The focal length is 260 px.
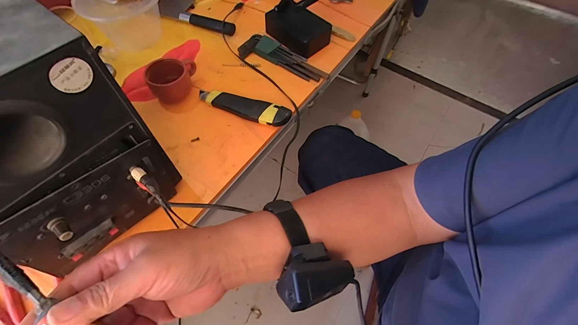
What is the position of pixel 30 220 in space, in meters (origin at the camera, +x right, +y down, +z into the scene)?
(-0.219, 0.049, 0.224)

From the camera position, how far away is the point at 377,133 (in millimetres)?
1087

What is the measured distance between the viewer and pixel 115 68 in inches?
18.79

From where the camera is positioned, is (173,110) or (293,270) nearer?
(293,270)

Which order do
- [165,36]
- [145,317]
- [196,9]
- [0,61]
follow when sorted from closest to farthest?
[0,61] < [145,317] < [165,36] < [196,9]

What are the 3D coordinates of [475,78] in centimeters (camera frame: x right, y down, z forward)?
(82.2, -37.3, 116.6)

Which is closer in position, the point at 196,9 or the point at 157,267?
the point at 157,267

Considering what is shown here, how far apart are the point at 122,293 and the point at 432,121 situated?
1.174m

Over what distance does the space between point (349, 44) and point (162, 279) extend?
50.9 cm

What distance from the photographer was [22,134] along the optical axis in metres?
0.222

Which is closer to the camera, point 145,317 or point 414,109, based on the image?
point 145,317

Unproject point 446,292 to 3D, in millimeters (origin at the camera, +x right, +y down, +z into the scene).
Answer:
(151, 125, 253)

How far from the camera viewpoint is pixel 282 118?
0.420 metres

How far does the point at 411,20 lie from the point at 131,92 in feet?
3.888

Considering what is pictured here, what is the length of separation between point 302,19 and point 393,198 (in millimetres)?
377

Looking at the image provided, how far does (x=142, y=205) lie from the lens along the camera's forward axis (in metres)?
0.320

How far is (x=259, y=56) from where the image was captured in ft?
1.649

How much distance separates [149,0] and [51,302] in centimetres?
50.1

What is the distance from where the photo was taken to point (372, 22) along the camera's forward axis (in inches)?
22.29

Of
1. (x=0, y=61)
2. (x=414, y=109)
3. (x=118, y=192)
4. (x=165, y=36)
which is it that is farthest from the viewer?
(x=414, y=109)

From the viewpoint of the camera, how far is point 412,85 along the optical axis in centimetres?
116.4

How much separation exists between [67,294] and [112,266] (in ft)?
0.103

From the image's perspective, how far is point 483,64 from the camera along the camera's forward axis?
3.892ft
